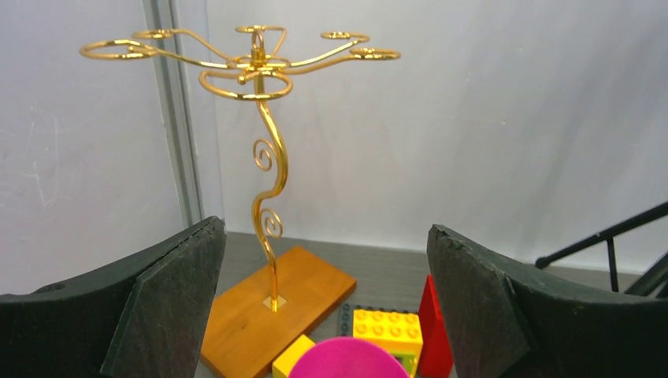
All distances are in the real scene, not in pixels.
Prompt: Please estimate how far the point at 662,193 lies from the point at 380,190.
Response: 0.443 m

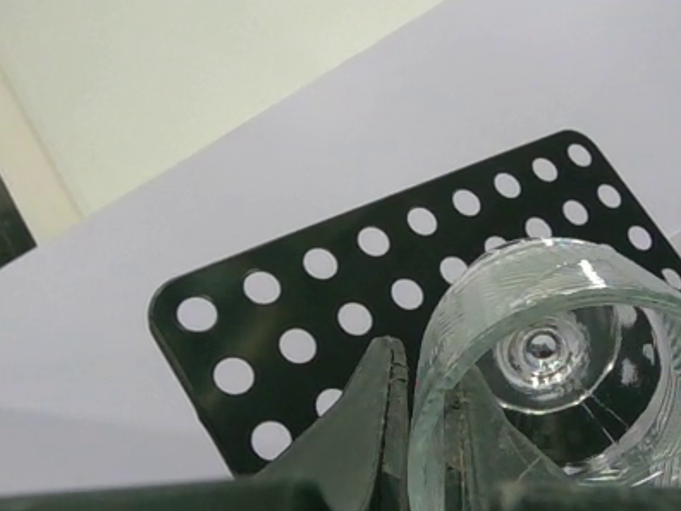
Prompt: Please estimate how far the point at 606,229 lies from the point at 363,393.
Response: 0.504 m

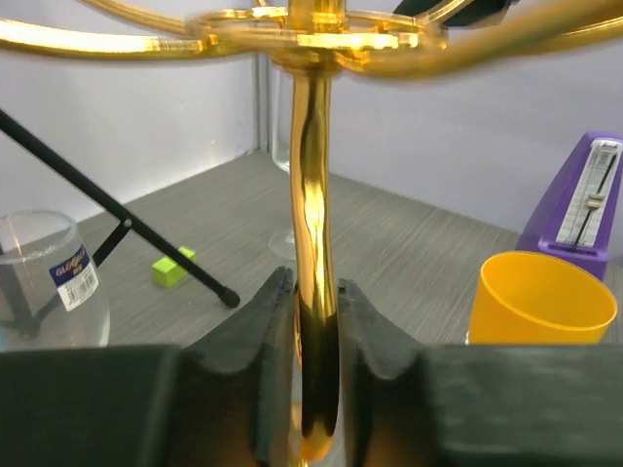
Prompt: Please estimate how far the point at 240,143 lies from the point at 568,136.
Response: 0.613 m

